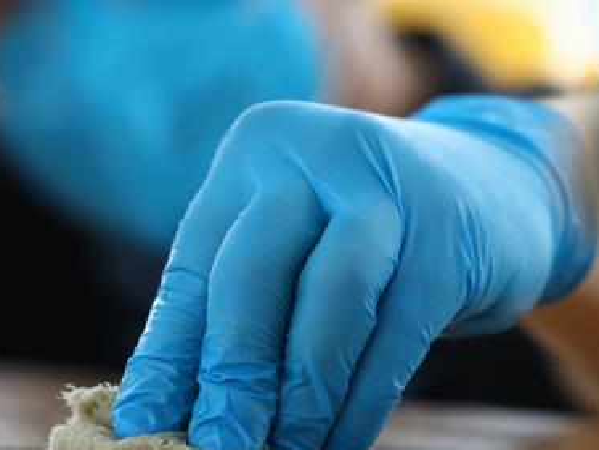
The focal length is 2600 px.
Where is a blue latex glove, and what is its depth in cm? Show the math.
Pixel: (352, 270)
Opposite edges: (114, 415), (574, 130)
Apparent size = √((574 - 114)² + (415 - 130)²) = 541 px
Actual size ≈ 16.0 cm
Depth = focal length · actual size / apparent size = 2600 · 16.0 / 541 = 76.9 cm
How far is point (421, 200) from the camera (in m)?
0.788
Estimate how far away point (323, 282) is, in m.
0.750
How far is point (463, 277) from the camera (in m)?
0.786
